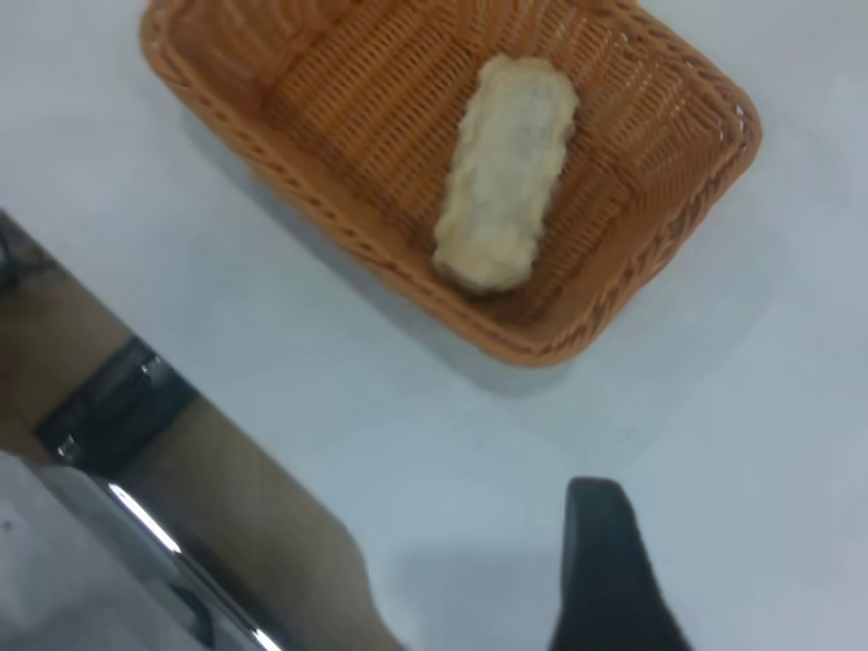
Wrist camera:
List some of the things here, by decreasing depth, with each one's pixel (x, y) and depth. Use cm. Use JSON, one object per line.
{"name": "brown wicker basket", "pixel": [351, 110], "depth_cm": 51.2}
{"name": "beige pastry", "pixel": [509, 158], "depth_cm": 45.6}

